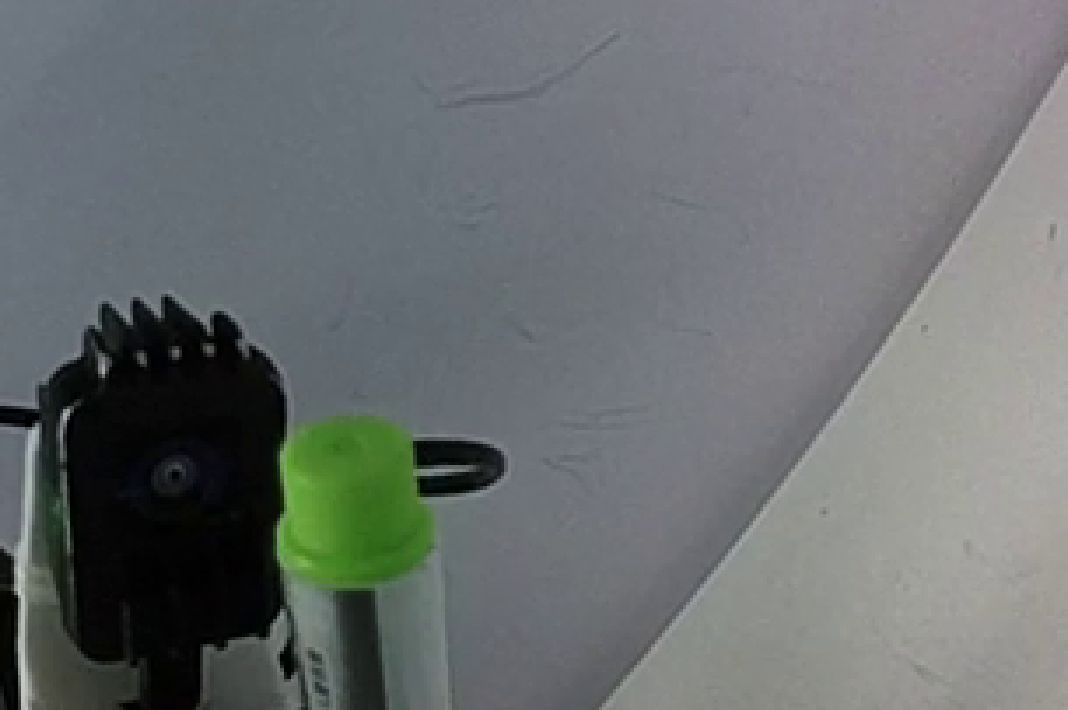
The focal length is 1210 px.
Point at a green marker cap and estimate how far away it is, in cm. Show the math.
Location: (355, 515)
Endpoints: (355, 417), (355, 589)
Span in pixels = 589 - 417 = 172 px
True span ~ 1.1 cm
Depth = focal length * true span / span in pixels = 1210 * 1.1 / 172 = 7.7 cm
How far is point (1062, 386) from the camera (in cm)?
53.1
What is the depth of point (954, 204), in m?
0.739
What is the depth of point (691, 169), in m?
0.704
